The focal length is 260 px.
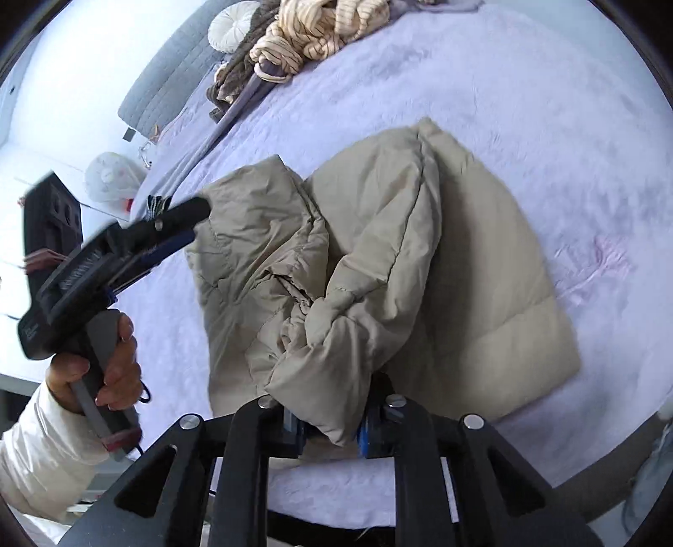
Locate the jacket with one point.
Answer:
[421, 269]

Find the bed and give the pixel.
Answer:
(525, 106)

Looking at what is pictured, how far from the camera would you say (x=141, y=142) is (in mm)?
1320
